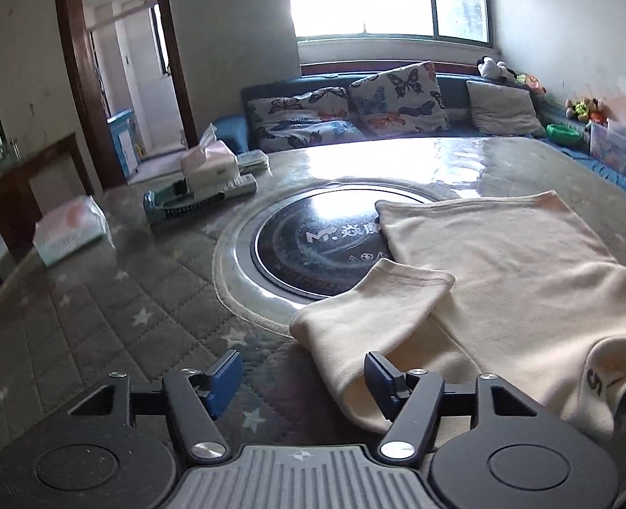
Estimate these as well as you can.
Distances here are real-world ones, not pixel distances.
d(pixel [145, 133], pixel [189, 143]) - 96 inches
distance from camera to pixel [145, 133] - 151 inches
pixel [49, 287] distance to camera - 13 inches
